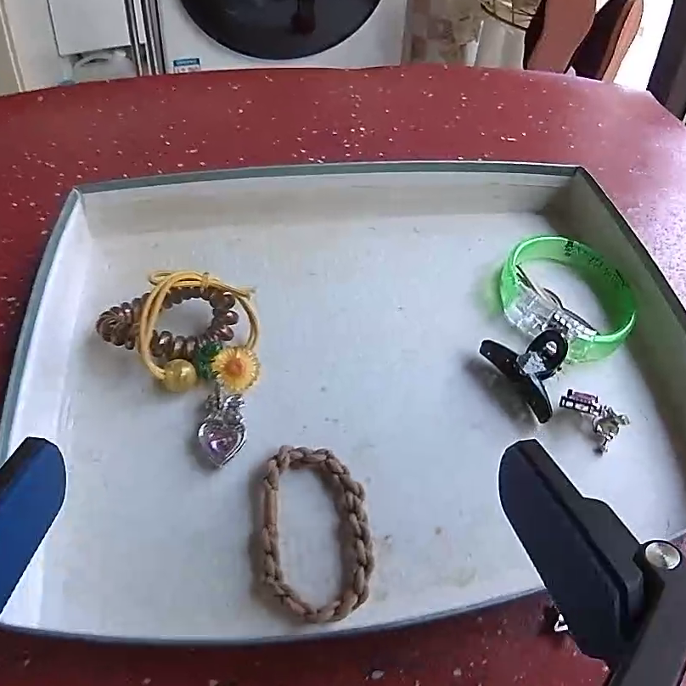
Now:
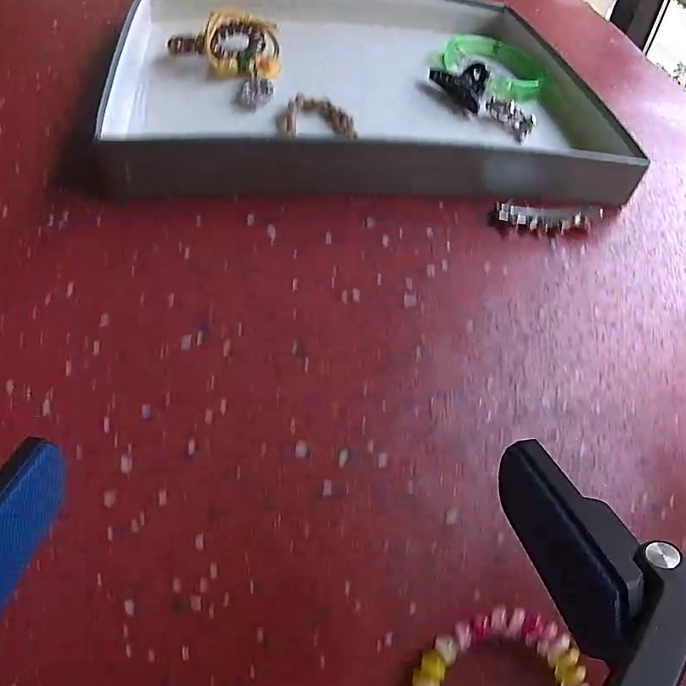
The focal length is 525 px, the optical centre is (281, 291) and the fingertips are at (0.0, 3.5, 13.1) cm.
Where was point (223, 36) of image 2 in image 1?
[175, 308]
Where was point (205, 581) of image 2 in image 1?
out of view
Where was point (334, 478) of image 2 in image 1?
out of view
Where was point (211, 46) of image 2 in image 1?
[154, 342]
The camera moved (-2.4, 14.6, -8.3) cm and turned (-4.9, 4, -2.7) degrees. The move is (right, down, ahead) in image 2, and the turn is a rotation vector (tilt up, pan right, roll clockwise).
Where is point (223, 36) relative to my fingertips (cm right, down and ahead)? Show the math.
Match in image 1: (175, 308)
Lens distortion: too large to triangulate
Depth ≈ 30.9 cm
Right of the camera ≈ -3.7 cm
Down from the camera ≈ -16.5 cm
From the fingertips = (right, down, depth) - fingertips = (-3.7, -16.5, 30.9) - (0.0, 3.5, 13.1) = (-3.7, -20.0, 17.8) cm
Would closing now pinch that exact spot? no
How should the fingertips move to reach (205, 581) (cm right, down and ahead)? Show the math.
Match in image 1: out of view, so can't triangulate
Depth ≈ 13.8 cm
Right of the camera ≈ -2.3 cm
Down from the camera ≈ 8.6 cm
From the fingertips = (right, down, depth) - fingertips = (-2.3, 8.6, 13.8) - (0.0, 3.5, 13.1) = (-2.3, 5.1, 0.7) cm
Would closing now pinch that exact spot? no
